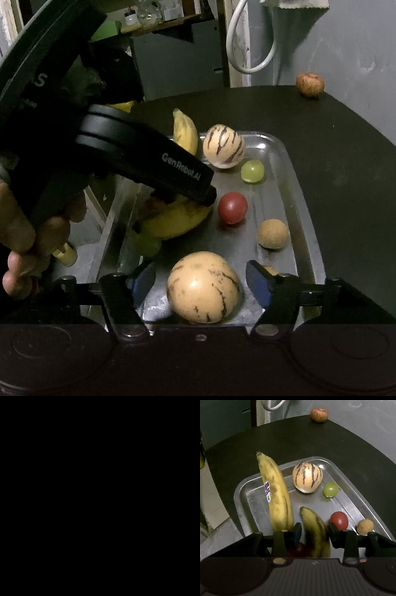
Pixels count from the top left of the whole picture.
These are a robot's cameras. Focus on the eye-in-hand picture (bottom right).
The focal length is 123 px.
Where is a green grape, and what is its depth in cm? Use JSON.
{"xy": [330, 489], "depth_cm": 21.1}
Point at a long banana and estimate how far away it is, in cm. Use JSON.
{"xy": [276, 493], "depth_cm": 16.8}
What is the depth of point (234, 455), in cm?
23.4
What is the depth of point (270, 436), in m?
0.300
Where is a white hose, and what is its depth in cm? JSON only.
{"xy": [277, 407], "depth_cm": 46.2}
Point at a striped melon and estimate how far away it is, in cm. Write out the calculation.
Position in the image: (307, 477)
Endpoints: (292, 470), (320, 484)
Size in the image = √((320 - 292)² + (484 - 470)²) = 31 px
Physical size ≈ 4.9 cm
Distance = focal length · physical size / size in the image = 123 · 4.9 / 31 = 19.4 cm
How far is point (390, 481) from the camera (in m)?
0.306
